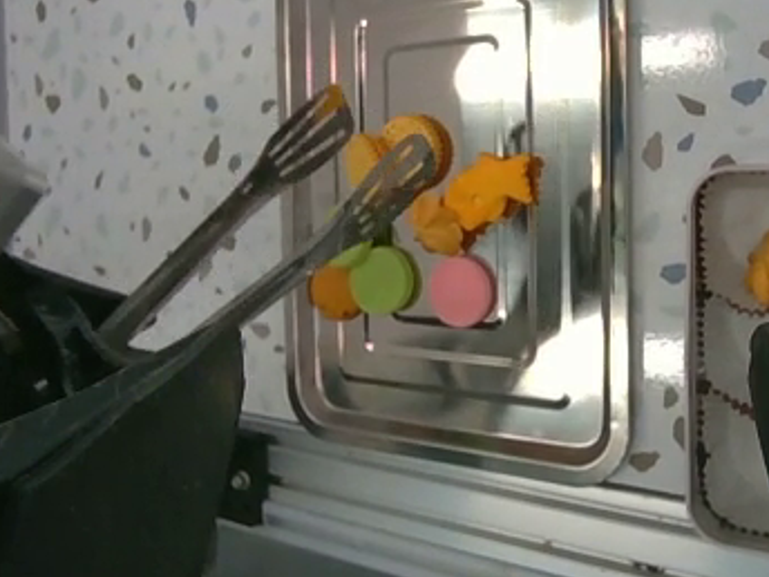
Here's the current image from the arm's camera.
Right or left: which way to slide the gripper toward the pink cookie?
left
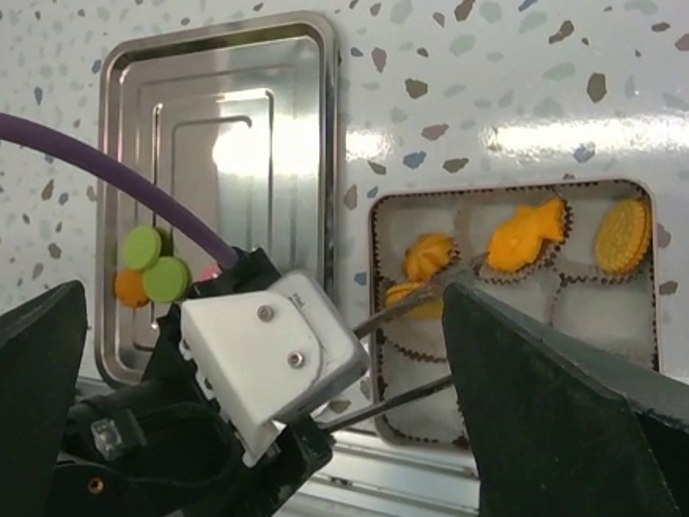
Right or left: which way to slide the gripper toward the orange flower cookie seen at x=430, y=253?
right
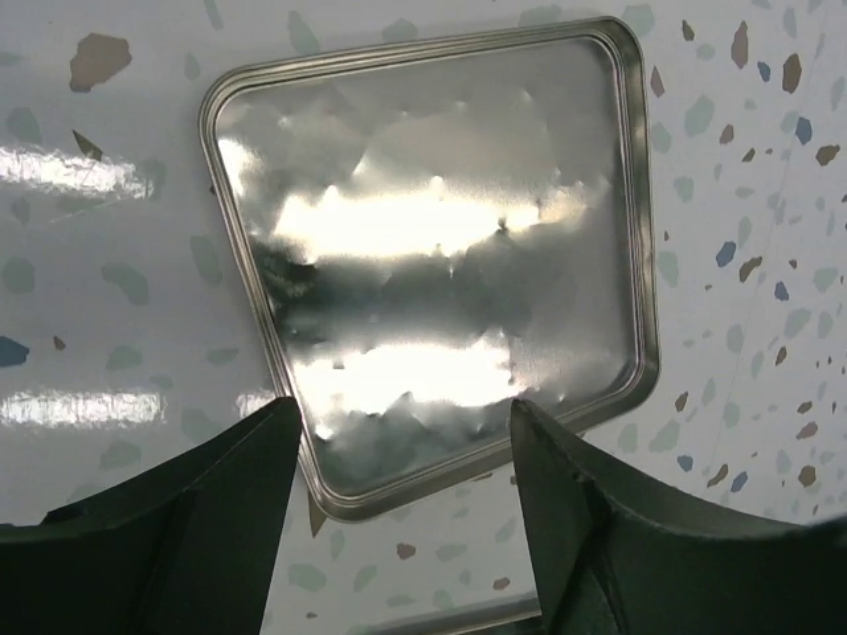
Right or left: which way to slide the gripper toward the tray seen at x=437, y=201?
right
